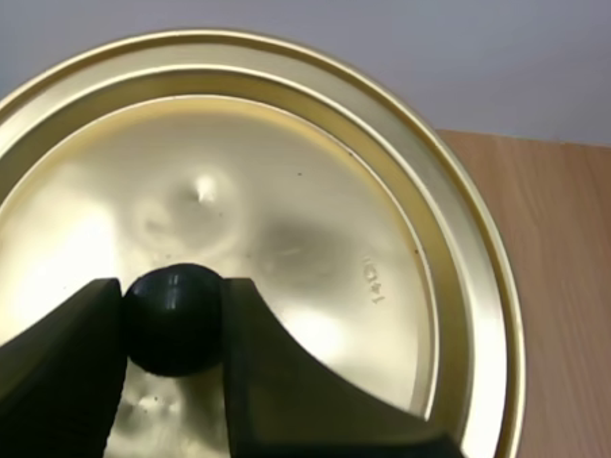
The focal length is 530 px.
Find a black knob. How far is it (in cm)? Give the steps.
Position in the image: (172, 319)
Endpoints: (172, 265), (172, 376)
Apparent span = 376 - 265 = 111 px
Actual span ~ 2.5 cm
Depth = focal length * actual span / apparent span = 530 * 2.5 / 111 = 11.9 cm
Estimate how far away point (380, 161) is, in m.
0.143
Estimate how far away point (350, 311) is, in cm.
13.9
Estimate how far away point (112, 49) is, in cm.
15.2
